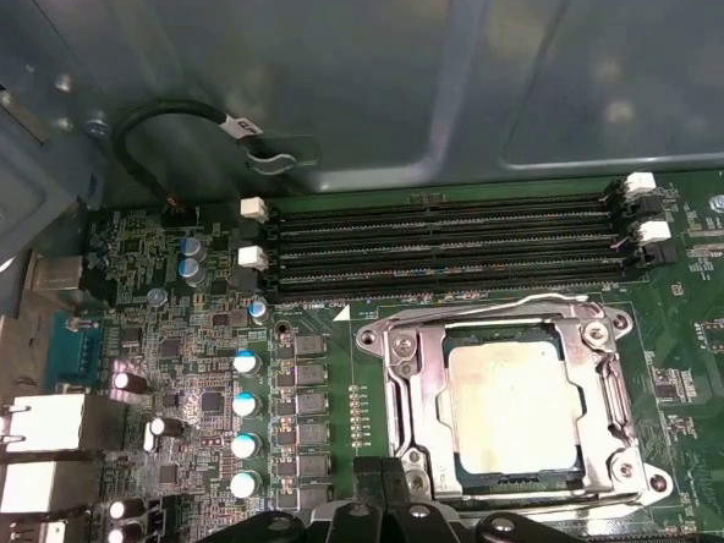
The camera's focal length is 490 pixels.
In this picture, how far from the camera is the cpu at pixel (510,406)? I need it in inches. Roughly is fine. Just the number.
6
Okay, the point at (100,321) versus the point at (6,277): which one's closer to the camera?
point at (6,277)
What's the range from the camera to the green motherboard at pixel (317,391)? I need it in inches. Roughly is fine. Just the number.
7
How far does the camera sit from the point at (464,234)? I need it in inches. Roughly is fine. Just the number.
8
